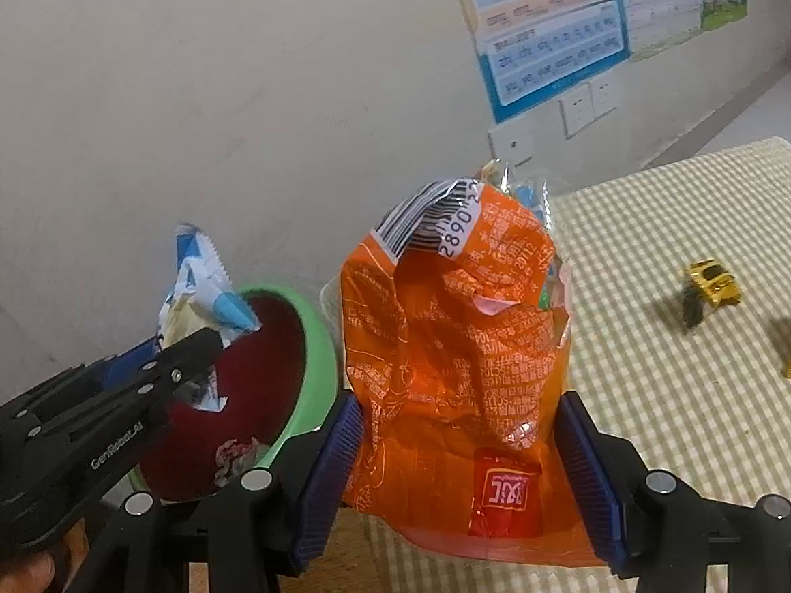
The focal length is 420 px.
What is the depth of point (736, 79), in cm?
108.3
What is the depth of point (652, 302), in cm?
29.6
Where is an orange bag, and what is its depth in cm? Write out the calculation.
Pixel: (457, 359)
Edge pixels: (356, 395), (566, 367)
Span in pixels = √((566 - 356)² + (395 - 367)²) = 212 px
True span ≈ 5.5 cm
Depth = focal length × true span / span in pixels = 420 × 5.5 / 212 = 10.9 cm
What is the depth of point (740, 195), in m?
0.339
